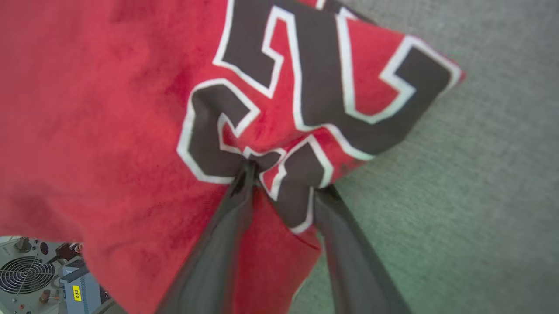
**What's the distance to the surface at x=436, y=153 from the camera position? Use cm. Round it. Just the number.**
8

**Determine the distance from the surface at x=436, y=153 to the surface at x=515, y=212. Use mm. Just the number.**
36

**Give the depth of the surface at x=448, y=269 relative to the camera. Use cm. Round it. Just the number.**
8

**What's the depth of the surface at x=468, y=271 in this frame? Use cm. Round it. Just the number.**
8

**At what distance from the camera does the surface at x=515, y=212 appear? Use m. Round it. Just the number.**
0.07

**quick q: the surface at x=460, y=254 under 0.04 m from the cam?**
no

